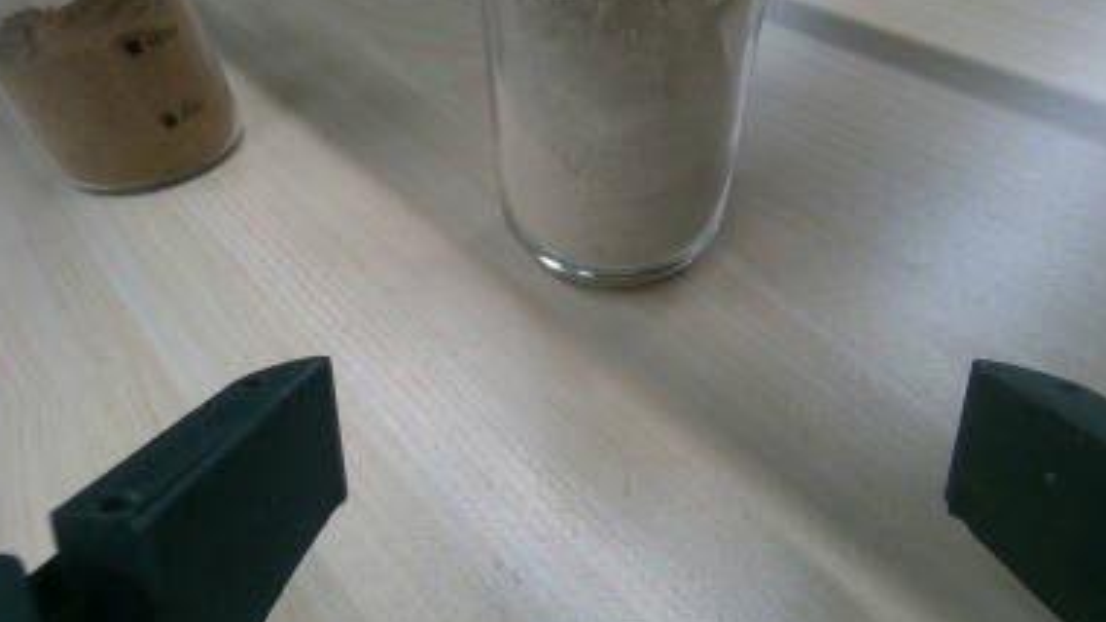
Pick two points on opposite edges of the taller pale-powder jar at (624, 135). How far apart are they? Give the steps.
Physical size ≈ 6.1 cm
Edges: (494, 135), (736, 135)
Size in pixels = 736 − 494 = 242 px
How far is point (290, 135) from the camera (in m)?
0.22
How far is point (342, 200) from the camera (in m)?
0.20
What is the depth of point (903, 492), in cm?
13.6
